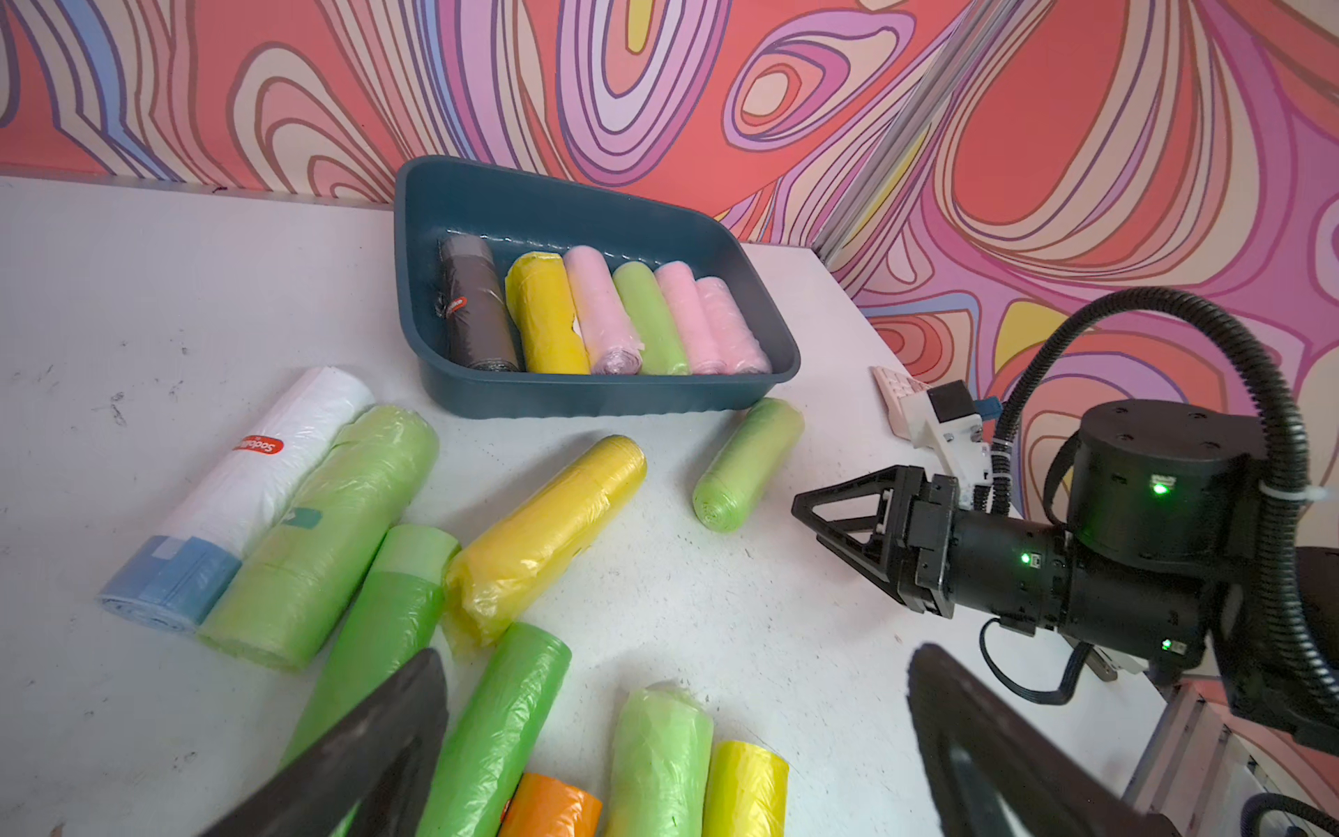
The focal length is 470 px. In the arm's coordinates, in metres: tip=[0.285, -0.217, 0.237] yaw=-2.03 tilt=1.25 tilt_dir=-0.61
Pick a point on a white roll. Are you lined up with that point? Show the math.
White roll: at (268, 449)
Going straight down, the gripper lands at: (508, 791)
Offset right in the image ≈ -0.164 m
Offset up in the image ≈ 0.134 m
Image right, in the arm's axes = (cos(yaw), sin(yaw)) = (cos(-2.03), sin(-2.03)) = (-0.443, -0.896)
Image up, in the arm's axes = (-sin(yaw), cos(yaw)) = (0.896, -0.443)
Move = offset right × image right + offset up × image up = -0.164 × (-0.443, -0.896) + 0.134 × (0.896, -0.443) = (0.193, 0.088) m
New position = tip + move = (0.285, -0.217) + (0.193, 0.088) = (0.478, -0.129) m
Distance to move = √(0.193² + 0.088²) = 0.212 m
Lined up (within 0.02 m)? 0.212 ≥ 0.02, so no
